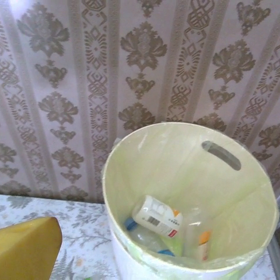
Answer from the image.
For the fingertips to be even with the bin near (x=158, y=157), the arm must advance 32.7cm.
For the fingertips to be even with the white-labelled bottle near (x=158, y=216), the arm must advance 30.8cm.
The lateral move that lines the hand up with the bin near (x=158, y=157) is 2.5cm left.
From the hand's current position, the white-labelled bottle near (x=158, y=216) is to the left.
